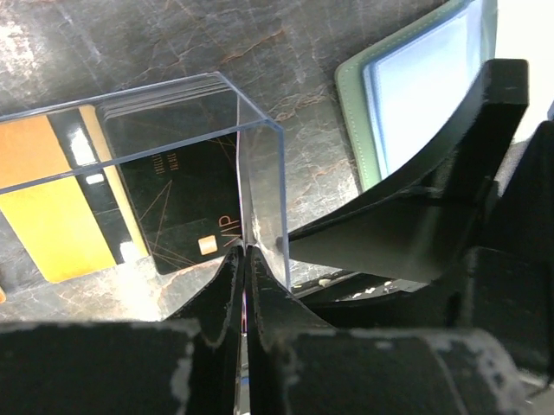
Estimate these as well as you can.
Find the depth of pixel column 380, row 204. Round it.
13 cm.
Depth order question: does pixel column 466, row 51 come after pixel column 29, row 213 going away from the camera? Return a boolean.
True
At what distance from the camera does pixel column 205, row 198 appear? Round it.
17 cm.
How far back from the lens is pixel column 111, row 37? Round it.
14 cm.
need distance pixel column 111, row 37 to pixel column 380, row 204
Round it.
12 cm.
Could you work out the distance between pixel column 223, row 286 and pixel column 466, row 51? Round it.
18 cm.
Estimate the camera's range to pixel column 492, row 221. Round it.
11 cm.
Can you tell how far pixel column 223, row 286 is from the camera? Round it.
10 cm.
